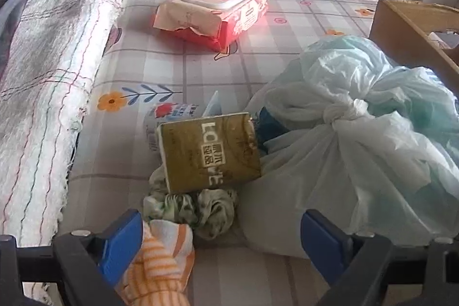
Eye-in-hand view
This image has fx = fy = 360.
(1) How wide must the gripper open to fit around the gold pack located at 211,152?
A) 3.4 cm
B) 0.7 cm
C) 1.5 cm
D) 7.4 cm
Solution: D) 7.4 cm
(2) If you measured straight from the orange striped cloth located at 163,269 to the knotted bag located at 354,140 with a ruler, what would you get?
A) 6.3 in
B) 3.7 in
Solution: A) 6.3 in
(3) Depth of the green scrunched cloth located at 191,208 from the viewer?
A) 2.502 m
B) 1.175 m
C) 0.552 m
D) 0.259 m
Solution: D) 0.259 m
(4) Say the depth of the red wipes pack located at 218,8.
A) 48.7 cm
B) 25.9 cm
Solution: A) 48.7 cm
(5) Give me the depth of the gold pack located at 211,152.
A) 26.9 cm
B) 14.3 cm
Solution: A) 26.9 cm
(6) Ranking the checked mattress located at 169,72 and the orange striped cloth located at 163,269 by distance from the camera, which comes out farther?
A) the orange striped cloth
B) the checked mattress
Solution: B) the checked mattress
